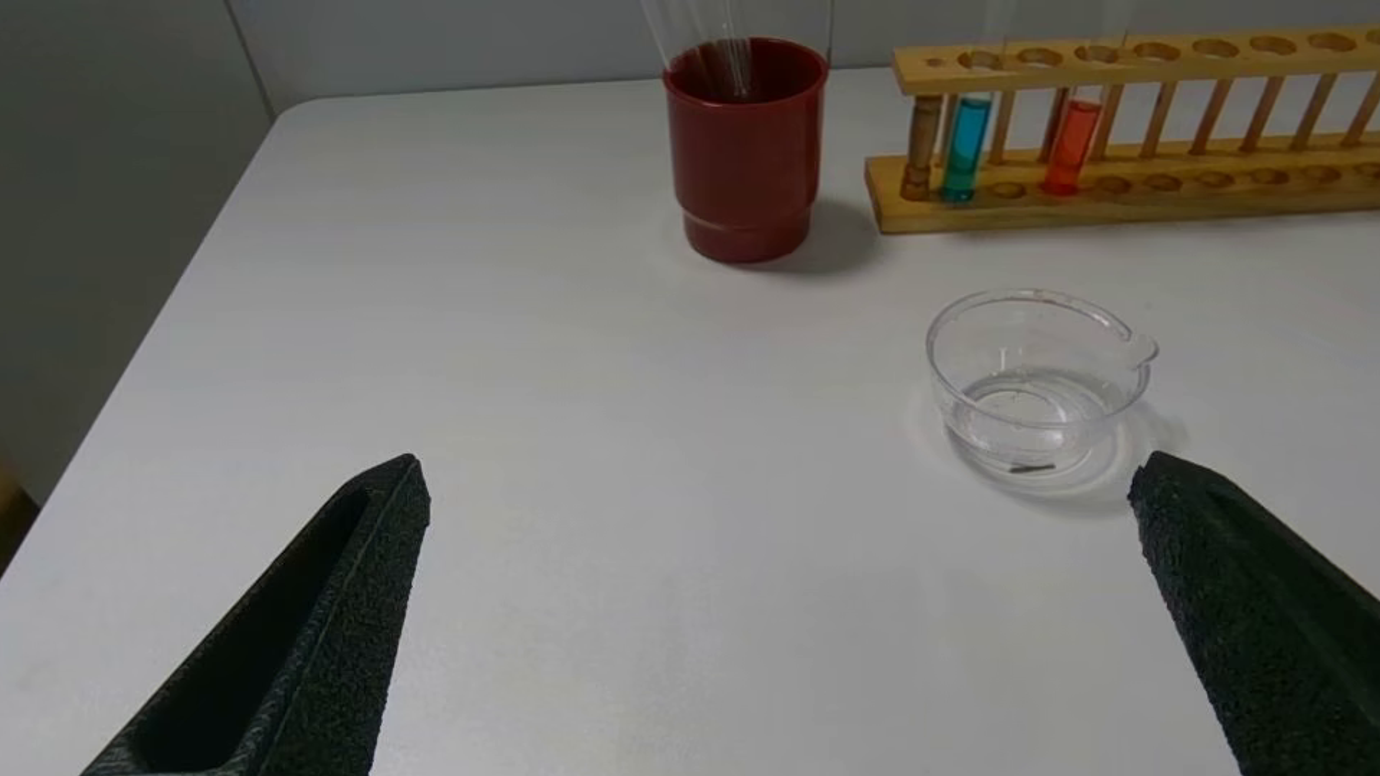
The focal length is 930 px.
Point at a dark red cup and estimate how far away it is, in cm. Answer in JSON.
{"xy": [744, 141], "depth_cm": 44.3}
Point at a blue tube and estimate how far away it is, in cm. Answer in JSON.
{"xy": [974, 105], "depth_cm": 46.6}
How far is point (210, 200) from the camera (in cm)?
74.4
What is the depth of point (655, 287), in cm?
48.3
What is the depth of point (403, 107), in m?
0.632
